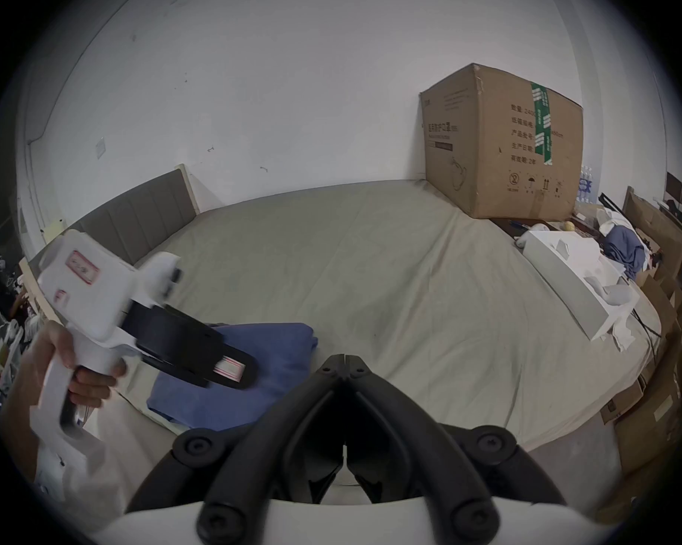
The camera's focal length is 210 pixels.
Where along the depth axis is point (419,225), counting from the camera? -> 56.6 cm
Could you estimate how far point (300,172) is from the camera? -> 111.7 cm
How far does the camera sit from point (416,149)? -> 99.6 cm
